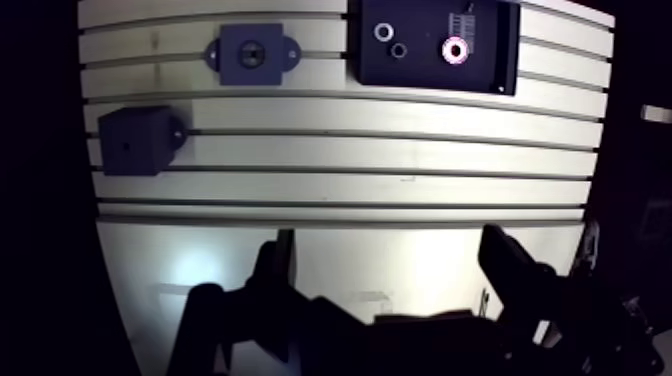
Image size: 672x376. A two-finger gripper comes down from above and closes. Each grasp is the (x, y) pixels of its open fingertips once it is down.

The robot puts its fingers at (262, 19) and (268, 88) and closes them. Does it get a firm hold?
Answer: Yes

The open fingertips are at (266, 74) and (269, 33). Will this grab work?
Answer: No

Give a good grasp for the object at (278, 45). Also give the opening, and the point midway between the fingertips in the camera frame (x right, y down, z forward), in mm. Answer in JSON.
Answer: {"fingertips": [[261, 89], [262, 18]], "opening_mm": 90, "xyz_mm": [-73, -168, 444]}

